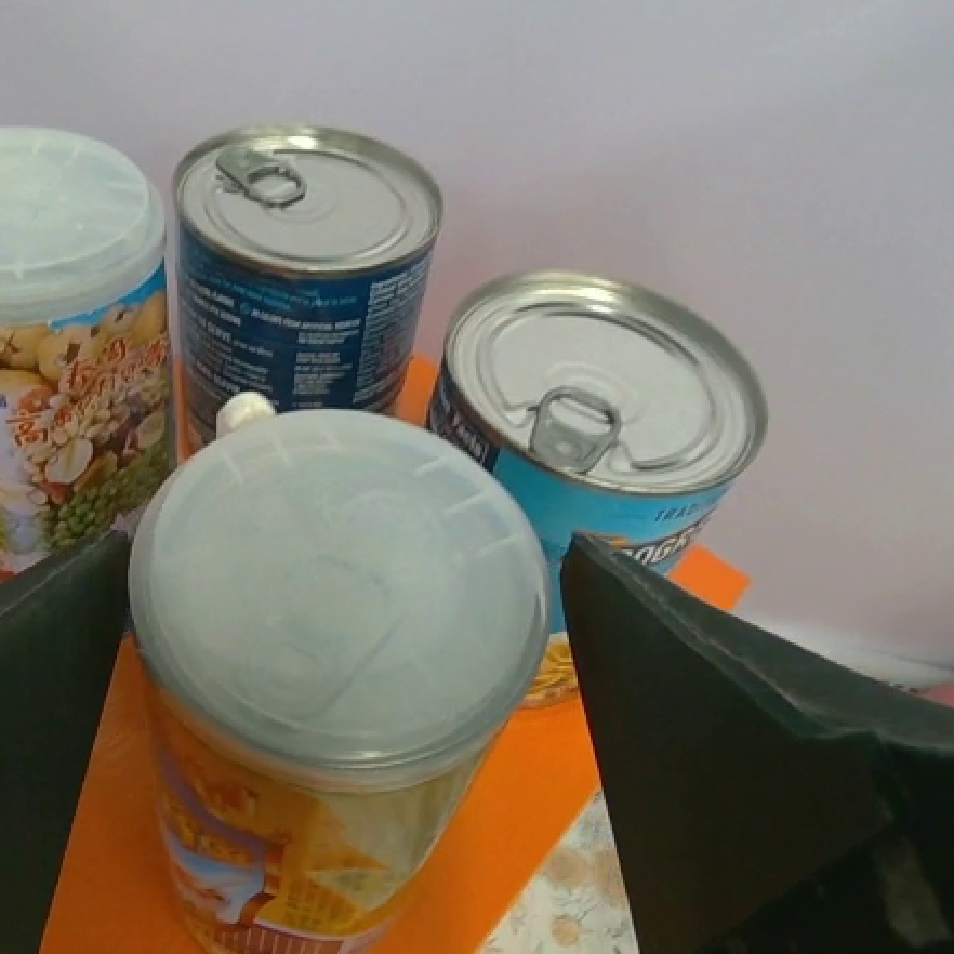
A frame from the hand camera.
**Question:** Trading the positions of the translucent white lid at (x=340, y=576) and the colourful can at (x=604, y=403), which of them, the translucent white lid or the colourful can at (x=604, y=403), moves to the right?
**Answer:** The translucent white lid.

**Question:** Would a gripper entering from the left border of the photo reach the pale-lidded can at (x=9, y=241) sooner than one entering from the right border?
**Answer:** Yes.

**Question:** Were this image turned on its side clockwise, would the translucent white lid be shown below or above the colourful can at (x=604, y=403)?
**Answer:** Above.

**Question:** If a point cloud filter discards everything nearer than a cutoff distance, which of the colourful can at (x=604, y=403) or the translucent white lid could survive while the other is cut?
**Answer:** The colourful can.

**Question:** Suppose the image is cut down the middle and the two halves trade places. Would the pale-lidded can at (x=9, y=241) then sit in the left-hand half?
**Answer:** No.

